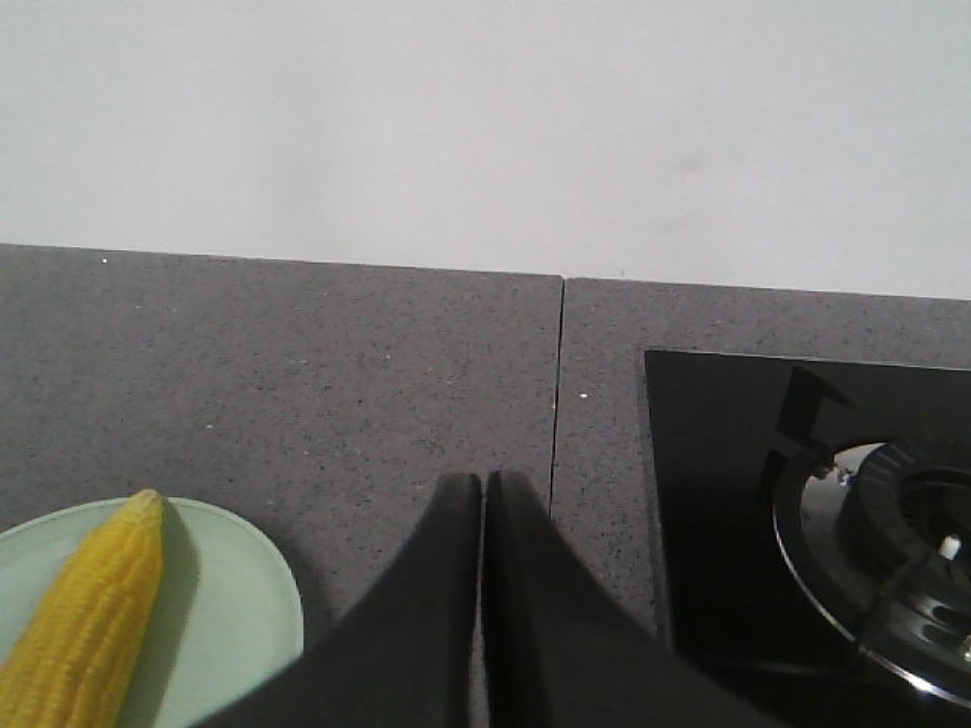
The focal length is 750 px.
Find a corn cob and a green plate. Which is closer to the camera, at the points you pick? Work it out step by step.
Corn cob: at (65, 675), depth ≈ 29.2 cm
Green plate: at (228, 618), depth ≈ 36.1 cm
Comparison: 29.2 < 36.1
Closer: corn cob
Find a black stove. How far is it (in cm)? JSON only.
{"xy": [813, 478], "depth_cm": 43.2}
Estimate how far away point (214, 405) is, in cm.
50.2
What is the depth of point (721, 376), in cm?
52.1
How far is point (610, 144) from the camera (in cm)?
57.1
